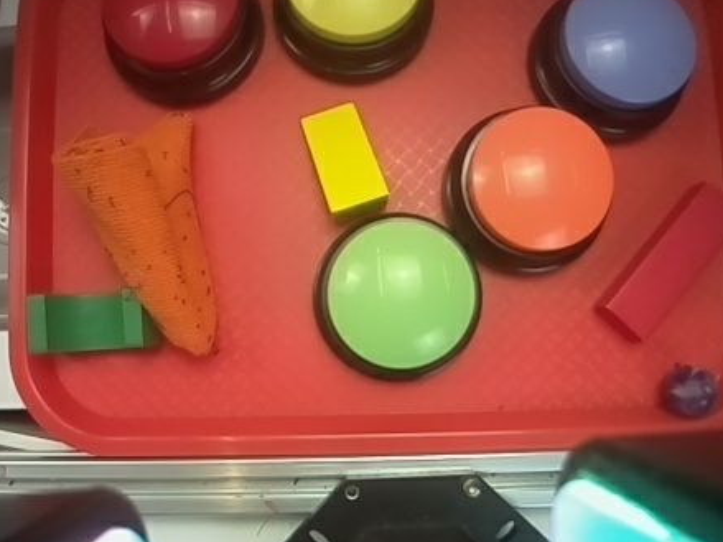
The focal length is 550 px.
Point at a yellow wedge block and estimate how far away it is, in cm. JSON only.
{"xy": [345, 158], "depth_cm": 27.5}
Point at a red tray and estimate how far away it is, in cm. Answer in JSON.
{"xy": [46, 406], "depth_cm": 27.8}
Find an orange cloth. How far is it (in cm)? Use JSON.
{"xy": [147, 224], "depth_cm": 24.0}
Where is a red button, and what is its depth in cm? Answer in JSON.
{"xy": [173, 14], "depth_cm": 26.0}
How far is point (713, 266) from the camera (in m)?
0.30
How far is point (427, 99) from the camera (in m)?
0.29
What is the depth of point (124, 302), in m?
0.28
